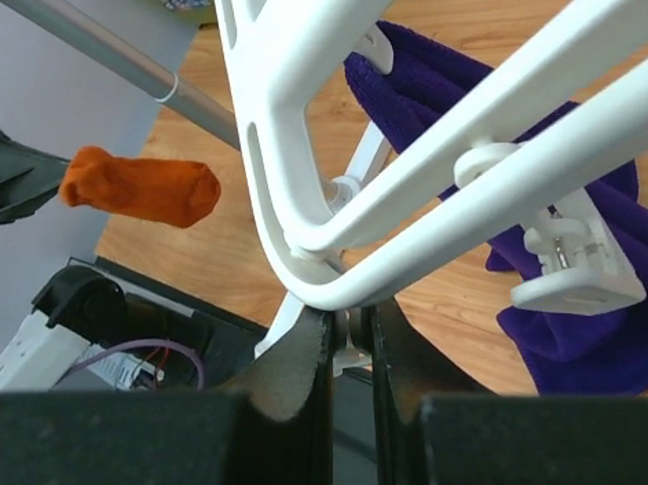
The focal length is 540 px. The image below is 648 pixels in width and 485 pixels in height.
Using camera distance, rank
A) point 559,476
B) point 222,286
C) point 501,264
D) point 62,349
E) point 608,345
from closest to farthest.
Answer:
point 559,476 < point 608,345 < point 501,264 < point 62,349 < point 222,286

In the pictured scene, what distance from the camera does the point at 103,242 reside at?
88.0 centimetres

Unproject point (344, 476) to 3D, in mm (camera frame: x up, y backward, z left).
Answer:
(-205, -476, -19)

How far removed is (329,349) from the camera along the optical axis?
0.314 ft

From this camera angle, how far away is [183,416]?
0.034 meters

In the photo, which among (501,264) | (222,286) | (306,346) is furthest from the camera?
(222,286)

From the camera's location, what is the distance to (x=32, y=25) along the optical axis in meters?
0.797

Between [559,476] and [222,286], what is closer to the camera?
[559,476]

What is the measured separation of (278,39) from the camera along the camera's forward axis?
121 mm

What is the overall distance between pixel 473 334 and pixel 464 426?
17.23 inches

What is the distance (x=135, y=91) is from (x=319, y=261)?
90.4 centimetres

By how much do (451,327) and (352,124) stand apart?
0.278 meters

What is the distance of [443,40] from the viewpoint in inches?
22.85

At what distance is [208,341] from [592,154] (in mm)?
606

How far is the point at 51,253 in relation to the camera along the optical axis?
881 millimetres

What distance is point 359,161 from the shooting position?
0.570 metres

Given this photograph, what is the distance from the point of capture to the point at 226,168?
745mm

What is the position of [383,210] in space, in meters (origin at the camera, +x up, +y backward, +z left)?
(0.006, -0.101, -0.011)

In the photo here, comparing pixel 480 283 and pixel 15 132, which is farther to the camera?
pixel 15 132

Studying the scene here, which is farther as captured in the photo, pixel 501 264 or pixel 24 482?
pixel 501 264

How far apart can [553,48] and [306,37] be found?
0.200 ft

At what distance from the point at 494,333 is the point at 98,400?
43.9 cm

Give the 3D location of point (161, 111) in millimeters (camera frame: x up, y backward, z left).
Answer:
(223, -914, 274)
